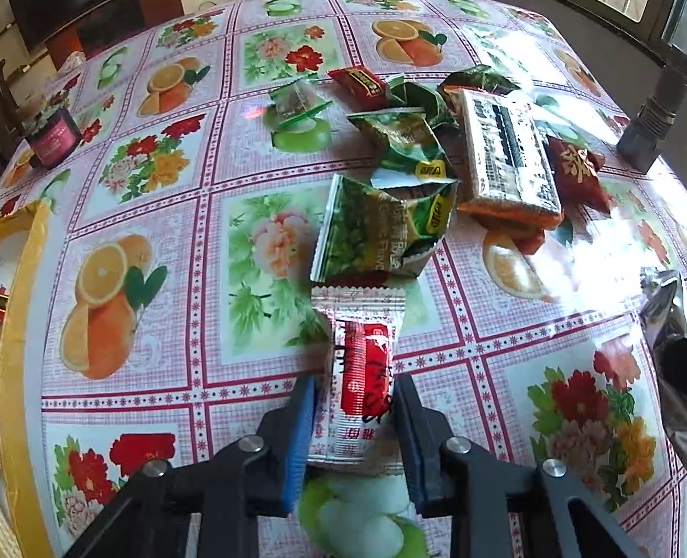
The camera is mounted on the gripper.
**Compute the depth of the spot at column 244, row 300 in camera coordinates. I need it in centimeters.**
It's 14.4 centimeters away.

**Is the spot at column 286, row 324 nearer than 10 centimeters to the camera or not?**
nope

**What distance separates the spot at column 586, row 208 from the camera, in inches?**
Looks like 7.0 inches.

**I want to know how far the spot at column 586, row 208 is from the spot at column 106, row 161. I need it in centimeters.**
That's roughly 38.0 centimeters.

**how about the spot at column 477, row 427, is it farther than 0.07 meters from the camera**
yep

